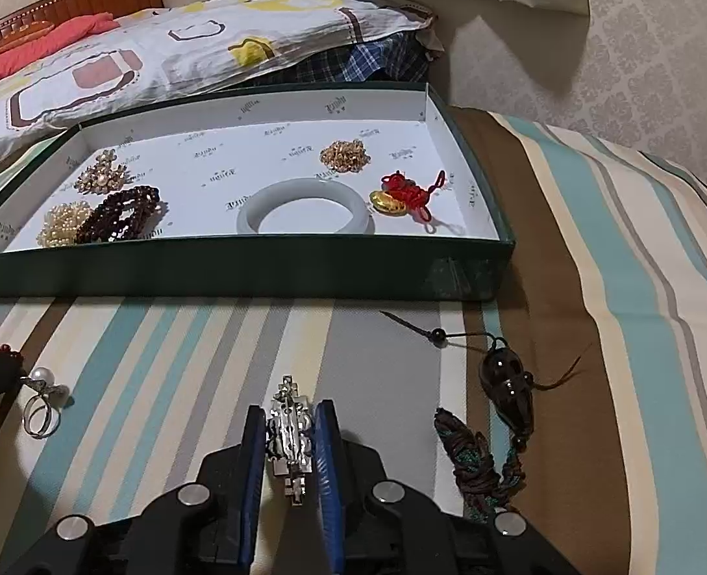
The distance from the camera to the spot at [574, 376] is 15 centimetres.
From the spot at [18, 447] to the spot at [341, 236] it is 16 centimetres.
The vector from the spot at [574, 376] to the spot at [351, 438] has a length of 10 centimetres.
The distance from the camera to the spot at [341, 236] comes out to 15 centimetres.
